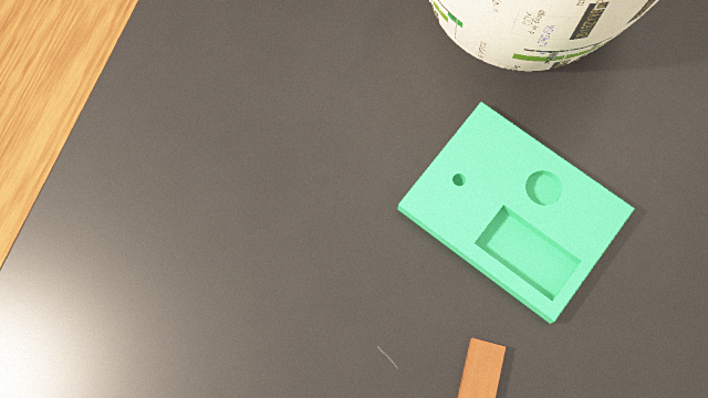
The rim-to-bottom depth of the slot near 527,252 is 7 millimetres.
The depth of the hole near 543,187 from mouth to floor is 6 millimetres.
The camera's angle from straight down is 17 deg.
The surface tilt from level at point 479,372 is 0 deg.
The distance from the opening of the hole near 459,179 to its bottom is 6 millimetres.
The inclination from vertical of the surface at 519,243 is 90 deg.
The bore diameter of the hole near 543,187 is 18 millimetres.
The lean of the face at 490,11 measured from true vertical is 5 deg.
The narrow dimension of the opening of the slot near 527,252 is 24 millimetres.
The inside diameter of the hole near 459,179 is 7 millimetres.
